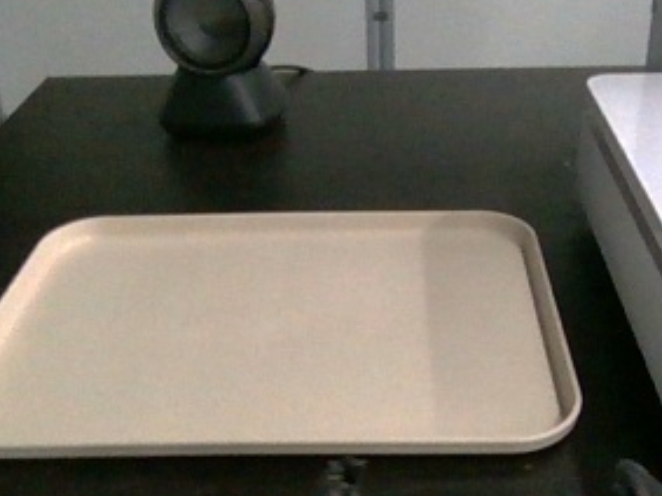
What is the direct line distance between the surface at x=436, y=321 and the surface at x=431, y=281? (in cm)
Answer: About 4.0 cm.
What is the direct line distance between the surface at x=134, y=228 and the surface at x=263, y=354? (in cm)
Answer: About 16.9 cm.
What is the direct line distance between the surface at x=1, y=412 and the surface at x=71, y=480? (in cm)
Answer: About 6.6 cm.
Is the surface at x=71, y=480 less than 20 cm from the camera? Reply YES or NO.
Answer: NO.
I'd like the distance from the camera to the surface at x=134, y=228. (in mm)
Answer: About 619 mm.
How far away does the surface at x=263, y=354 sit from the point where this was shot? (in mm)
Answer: About 494 mm.
